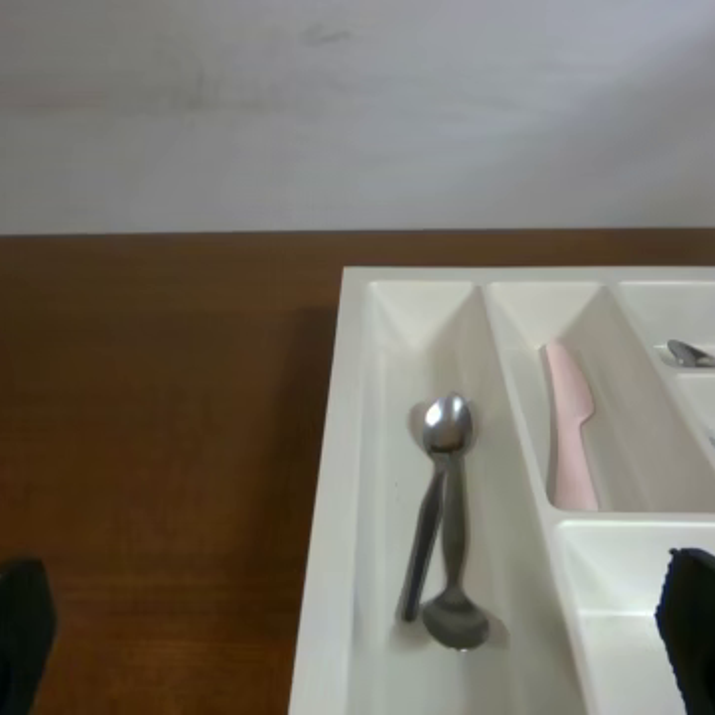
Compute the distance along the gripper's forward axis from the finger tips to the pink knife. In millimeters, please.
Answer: 186
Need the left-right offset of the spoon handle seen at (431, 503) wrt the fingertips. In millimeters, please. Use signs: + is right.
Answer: 36
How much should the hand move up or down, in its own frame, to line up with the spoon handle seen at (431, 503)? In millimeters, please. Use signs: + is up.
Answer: -136
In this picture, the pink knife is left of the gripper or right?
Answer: right
